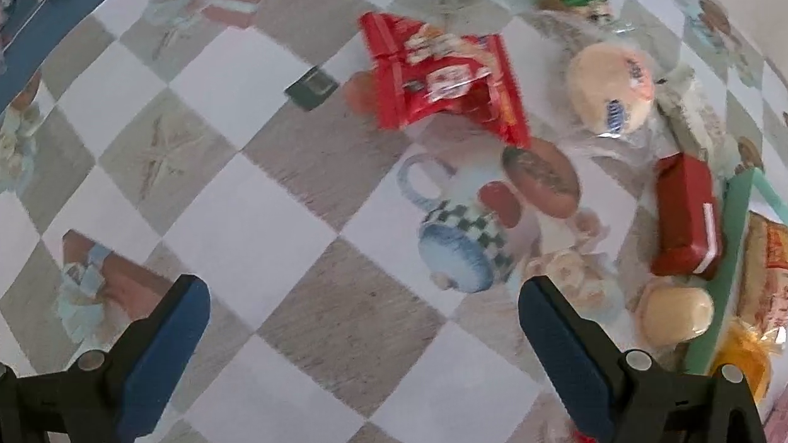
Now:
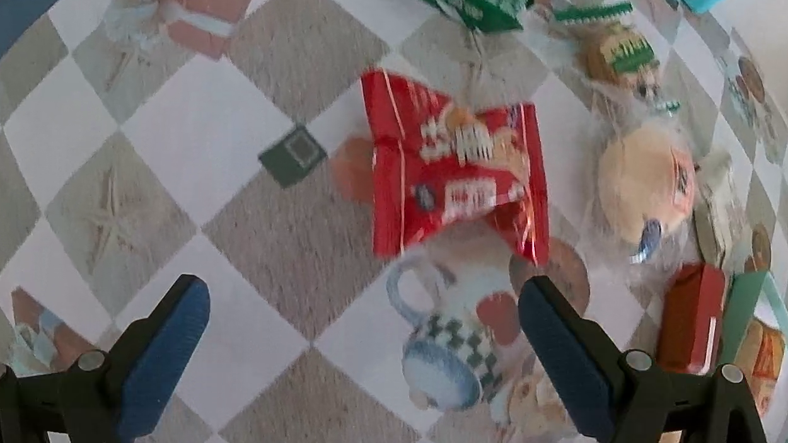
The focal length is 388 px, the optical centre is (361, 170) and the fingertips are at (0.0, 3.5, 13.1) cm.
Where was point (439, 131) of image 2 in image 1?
[419, 43]
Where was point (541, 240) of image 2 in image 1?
[519, 126]
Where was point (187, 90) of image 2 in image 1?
[222, 52]
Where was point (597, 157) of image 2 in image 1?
[563, 74]
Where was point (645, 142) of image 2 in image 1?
[598, 48]
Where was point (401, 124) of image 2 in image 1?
[391, 44]
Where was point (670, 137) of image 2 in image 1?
[619, 42]
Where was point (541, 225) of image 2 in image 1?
[519, 115]
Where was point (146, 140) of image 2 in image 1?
[191, 91]
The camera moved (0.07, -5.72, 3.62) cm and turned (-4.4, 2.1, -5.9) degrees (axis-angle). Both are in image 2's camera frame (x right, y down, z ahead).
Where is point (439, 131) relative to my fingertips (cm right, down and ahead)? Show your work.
Same point in image 1: (419, 43)
Lens distortion: small
With the camera's turn undone = (419, 43) rotated by (4.4, -2.1, 5.9) degrees = (421, 16)
Disparity in y = 16 − 131 = -115 px
Pixels from centre = 16 − 170 = -154 px
Depth = (focal length × move down − pixels from centre × move ahead) ÷ disparity = (388 × (-5.72) − (-154) × 3.62) ÷ (-115) = (-2219.36 − (-557.48)) ÷ (-115) = -1661.88 ÷ (-115) = 14.5 cm
Right of the camera = (x − centre x) × depth ÷ focal length = (439 − 361) × 14.5 ÷ 388 = 2.9 cm
Down from the camera = (y − centre y) × depth ÷ focal length = (131 − 170) × 14.5 ÷ 388 = -1.5 cm
From the fingertips = (right, down, depth) − fingertips = (2.9, -1.5, 14.5) − (0.0, 3.5, 13.1) = (2.9, -5.0, 1.4) cm
Would the fingertips close on that exact spot? no
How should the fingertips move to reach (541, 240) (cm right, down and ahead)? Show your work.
Same point in image 1: (519, 126)
Lens distortion: large, but it mostly cancels out here
With the camera's turn undone = (519, 126) rotated by (4.4, -2.1, 5.9) degrees = (509, 112)
Disparity in y = 112 − 240 = -128 px
Pixels from centre = 112 − 170 = -58 px
Depth = (focal length × move down − pixels from centre × move ahead) ÷ disparity = (388 × (-5.72) − (-58) × 3.62) ÷ (-128) = (-2219.36 − (-209.96)) ÷ (-128) = -2009.4 ÷ (-128) = 15.7 cm
Right of the camera ≈ 8.0 cm
Down from the camera ≈ 3.1 cm
From the fingertips = (right, down, depth) − fingertips = (8.0, 3.1, 15.7) − (0.0, 3.5, 13.1) = (8.0, -0.4, 2.6) cm
Would the fingertips close on that exact spot? no
